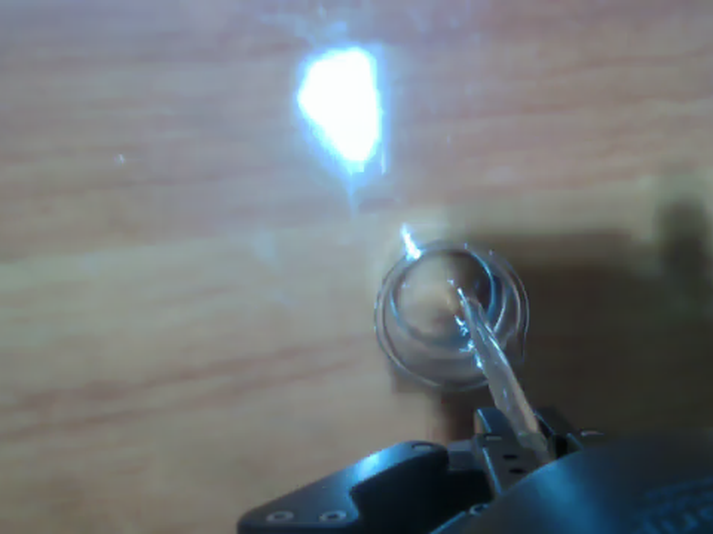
Q: How far does the point at <217, 416> lie from the point of view of this shot (centimeters)? Leave out the unit.
A: 41.6
Q: How far does the point at <370, 97> lie from the point of view of this shot (centimeters)? Leave out the unit.
A: 38.6
Q: How far does the point at <147, 358> lie from the point of view of this shot (centimeters)? Leave out the unit.
A: 41.4
Q: How far does the point at <30, 190> lie from the point of view of this shot (centimeters)? Leave out the unit.
A: 40.5
Q: How far does the point at <468, 181> lie from the point of view of this shot (centimeters)? Leave out the unit.
A: 38.9
Q: How far does the point at <77, 395> lie from the point of view of this shot (centimeters)? Leave out the unit.
A: 42.0
